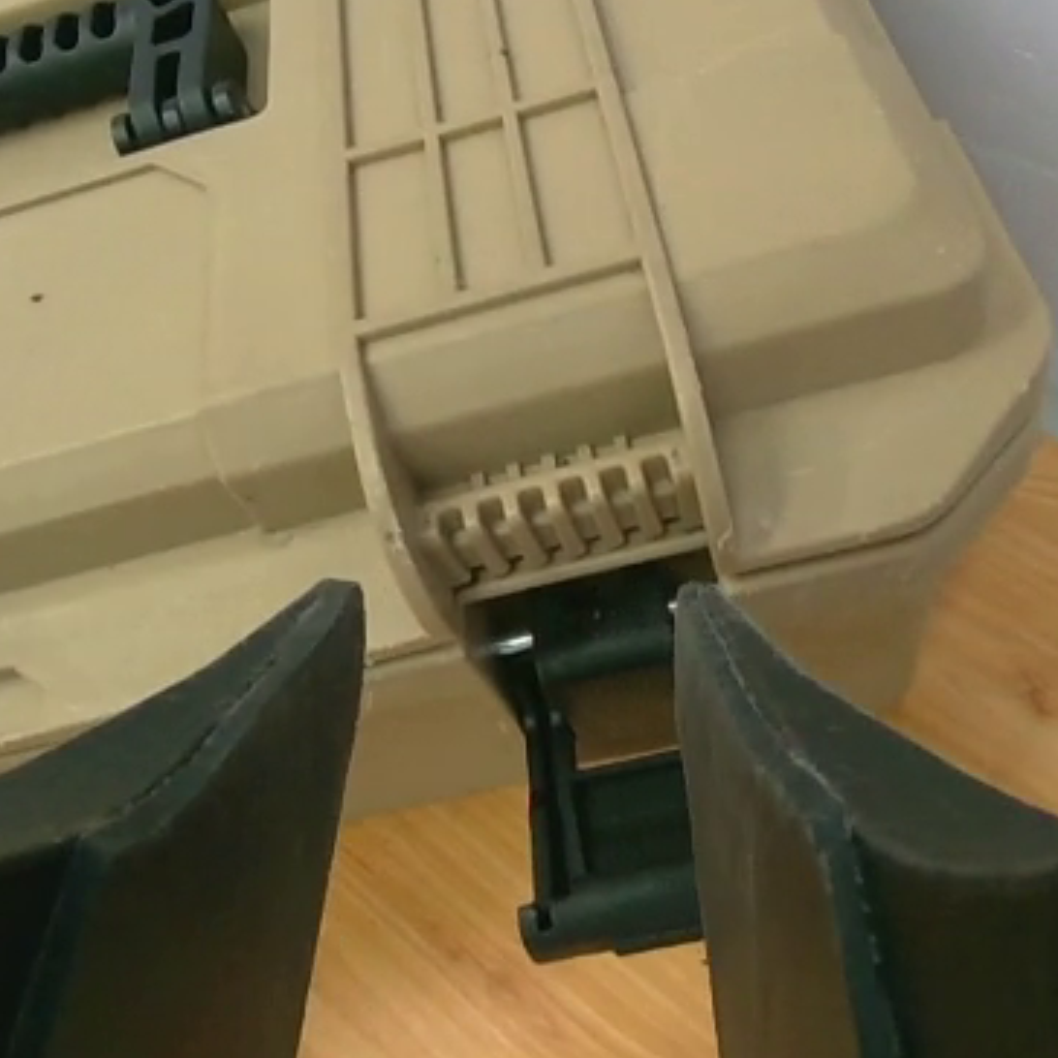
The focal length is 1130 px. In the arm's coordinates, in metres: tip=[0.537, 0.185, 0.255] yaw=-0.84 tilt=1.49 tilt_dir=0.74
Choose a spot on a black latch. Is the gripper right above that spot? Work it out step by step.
Black latch: at (614, 855)
Spot straight below the gripper: (622, 824)
Offset right in the picture ≈ -0.002 m
Offset up in the picture ≈ -0.006 m
Picture right, in the arm's axes = (cos(yaw), sin(yaw)) = (cos(-0.84), sin(-0.84)) = (0.667, -0.745)
Picture up, in the arm's axes = (-sin(yaw), cos(yaw)) = (0.745, 0.667)
Move = offset right × picture right + offset up × picture up = -0.002 × (0.667, -0.745) + (-0.006) × (0.745, 0.667) = (-0.006, -0.003) m
Goal = tip + move = (0.537, 0.185) + (-0.006, -0.003) = (0.531, 0.182) m
Distance to move = √((-0.006)² + (-0.003)²) = 0.007 m
Lined up (within 0.02 m)? 0.007 < 0.02, so yes
